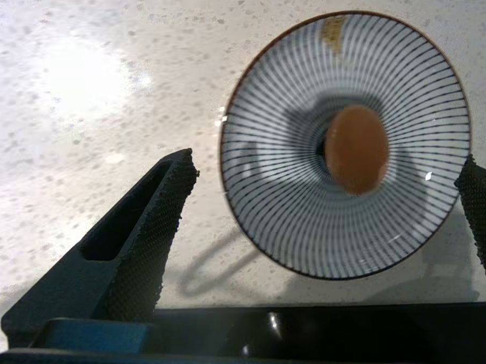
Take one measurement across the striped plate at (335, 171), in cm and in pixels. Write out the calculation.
Physical size ≈ 17.2 cm
Edge pixels: (308, 275), (378, 14)
Size in pixels = √((378 − 308)² + (275 − 14)²) = 270 px
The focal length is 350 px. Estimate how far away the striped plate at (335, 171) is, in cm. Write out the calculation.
Depth = focal length × physical size ÷ size in pixels = 350 × 17.2 ÷ 270 = 22.3 cm
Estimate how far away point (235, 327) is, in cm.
24.9
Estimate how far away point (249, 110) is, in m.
0.21
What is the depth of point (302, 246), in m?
0.24
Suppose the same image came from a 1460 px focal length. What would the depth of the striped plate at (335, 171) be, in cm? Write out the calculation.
Depth = focal length × physical size ÷ size in pixels = 1460 × 17.2 ÷ 270 = 93.0 cm
